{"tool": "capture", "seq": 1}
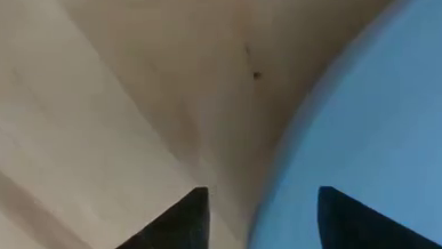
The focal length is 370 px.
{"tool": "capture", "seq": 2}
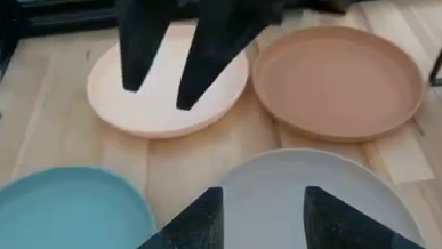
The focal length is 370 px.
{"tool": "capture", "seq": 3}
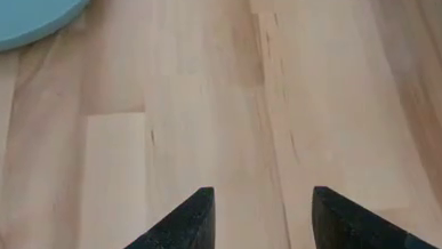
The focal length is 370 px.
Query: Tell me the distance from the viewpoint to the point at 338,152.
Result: Roughly 0.264 m.
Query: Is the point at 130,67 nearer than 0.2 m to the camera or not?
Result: Nope.
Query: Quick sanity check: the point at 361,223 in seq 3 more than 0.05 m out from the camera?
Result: Yep.
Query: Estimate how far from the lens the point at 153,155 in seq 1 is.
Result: It's roughly 0.109 m from the lens.
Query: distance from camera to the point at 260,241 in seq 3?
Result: Somewhere near 0.231 m.
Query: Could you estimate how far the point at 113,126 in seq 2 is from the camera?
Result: Close to 0.385 m.
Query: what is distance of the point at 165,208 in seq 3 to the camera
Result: Roughly 0.235 m.
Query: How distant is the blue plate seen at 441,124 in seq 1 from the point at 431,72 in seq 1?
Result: That's roughly 0.021 m.
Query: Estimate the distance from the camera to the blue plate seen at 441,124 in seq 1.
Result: Roughly 0.117 m from the viewpoint.
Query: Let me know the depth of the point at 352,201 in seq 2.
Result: About 0.320 m.
